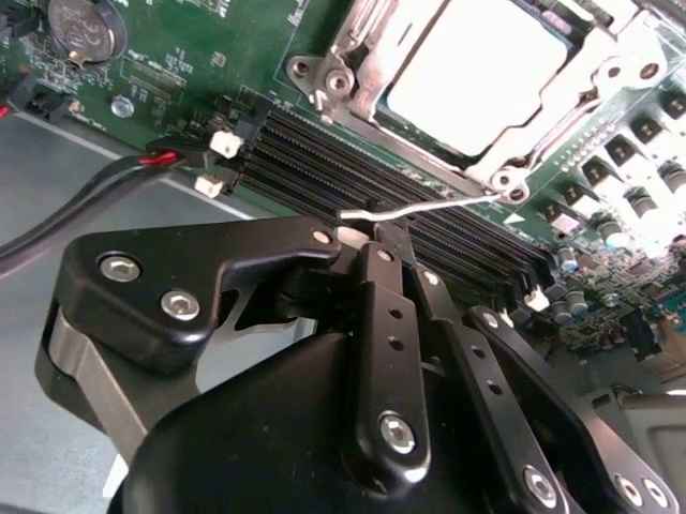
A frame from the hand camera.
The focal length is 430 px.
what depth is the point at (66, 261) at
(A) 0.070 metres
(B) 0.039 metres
A
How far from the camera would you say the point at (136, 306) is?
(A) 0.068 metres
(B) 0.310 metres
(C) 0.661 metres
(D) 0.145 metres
A
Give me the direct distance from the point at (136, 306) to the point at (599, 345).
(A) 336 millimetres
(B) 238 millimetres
B
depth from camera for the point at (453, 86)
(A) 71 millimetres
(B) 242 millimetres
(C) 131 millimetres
C
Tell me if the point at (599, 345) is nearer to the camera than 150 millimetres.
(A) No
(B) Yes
A
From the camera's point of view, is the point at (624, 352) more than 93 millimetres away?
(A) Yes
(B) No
A
